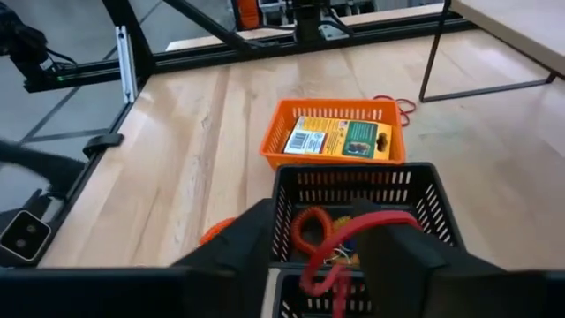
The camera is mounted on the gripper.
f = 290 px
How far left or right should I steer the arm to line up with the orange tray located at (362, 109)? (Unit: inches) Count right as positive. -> +3.6
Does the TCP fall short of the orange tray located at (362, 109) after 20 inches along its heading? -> No.
